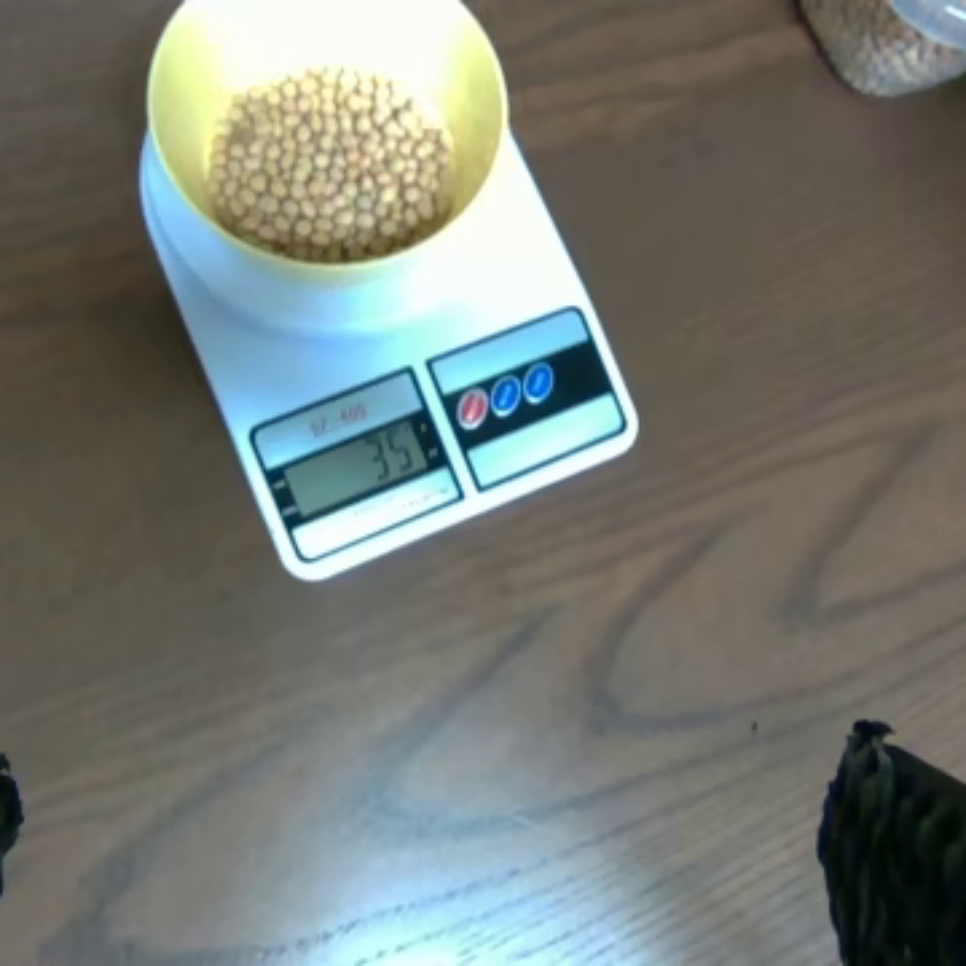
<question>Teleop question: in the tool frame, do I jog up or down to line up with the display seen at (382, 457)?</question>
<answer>down</answer>
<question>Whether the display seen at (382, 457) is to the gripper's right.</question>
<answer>nope</answer>
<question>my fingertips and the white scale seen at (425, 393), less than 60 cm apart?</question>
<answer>yep</answer>
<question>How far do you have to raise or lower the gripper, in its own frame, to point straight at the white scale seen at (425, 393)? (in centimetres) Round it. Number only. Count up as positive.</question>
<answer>-5</answer>
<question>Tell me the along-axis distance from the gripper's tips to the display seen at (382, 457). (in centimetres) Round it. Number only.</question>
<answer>23</answer>
